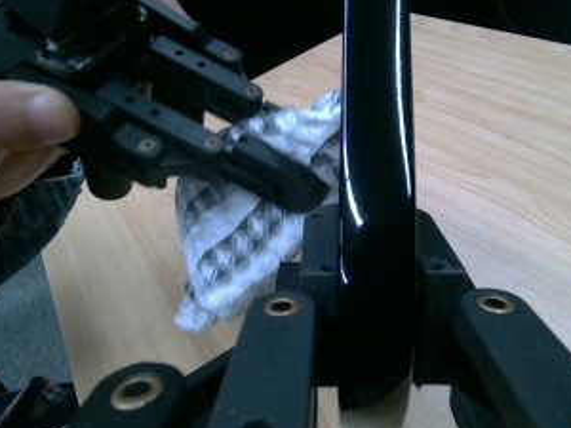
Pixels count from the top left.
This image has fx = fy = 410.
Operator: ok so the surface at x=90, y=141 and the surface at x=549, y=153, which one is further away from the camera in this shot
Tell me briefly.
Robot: I'd go with the surface at x=549, y=153.
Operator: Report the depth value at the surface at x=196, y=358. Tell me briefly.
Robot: Roughly 29.9 cm.
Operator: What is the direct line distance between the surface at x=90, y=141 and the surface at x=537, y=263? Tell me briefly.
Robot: It's about 27.5 cm.
